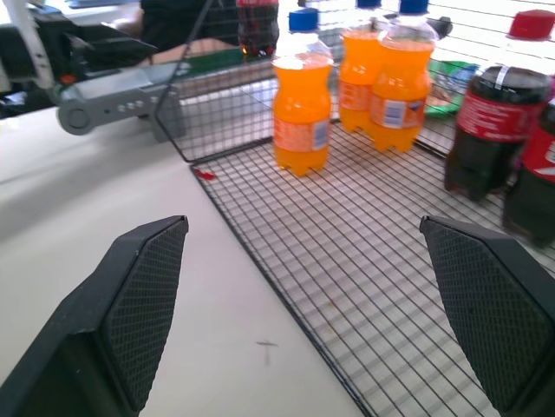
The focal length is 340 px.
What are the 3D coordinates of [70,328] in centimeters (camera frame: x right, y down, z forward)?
(-3.3, 2.0, 5.6)

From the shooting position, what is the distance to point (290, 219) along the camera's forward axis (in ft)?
1.117

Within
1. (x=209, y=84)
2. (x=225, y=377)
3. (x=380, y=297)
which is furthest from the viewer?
(x=209, y=84)

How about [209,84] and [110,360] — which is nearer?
[110,360]

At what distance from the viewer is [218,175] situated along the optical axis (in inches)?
16.03

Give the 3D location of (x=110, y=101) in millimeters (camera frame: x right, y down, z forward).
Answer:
(-187, -123, 391)

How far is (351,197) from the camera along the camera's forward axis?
0.363 meters

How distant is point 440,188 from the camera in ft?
1.197

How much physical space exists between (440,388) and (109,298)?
0.738ft

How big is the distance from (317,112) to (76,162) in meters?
0.327

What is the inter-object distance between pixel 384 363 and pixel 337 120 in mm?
350

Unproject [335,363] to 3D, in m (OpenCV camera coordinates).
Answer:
(0.041, 0.104, 0.228)

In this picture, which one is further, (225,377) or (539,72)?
(539,72)

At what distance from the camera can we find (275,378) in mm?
222

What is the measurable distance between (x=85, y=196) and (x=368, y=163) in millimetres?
334

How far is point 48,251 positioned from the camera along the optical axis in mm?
325

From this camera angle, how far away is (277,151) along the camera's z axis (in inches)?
15.09

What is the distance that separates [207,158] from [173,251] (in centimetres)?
35.8

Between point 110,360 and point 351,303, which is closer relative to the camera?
point 110,360

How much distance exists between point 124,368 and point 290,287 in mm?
222

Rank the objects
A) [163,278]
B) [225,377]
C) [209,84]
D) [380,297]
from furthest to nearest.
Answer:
[209,84] → [380,297] → [225,377] → [163,278]

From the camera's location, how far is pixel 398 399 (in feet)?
0.685

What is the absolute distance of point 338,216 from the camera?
0.340 metres
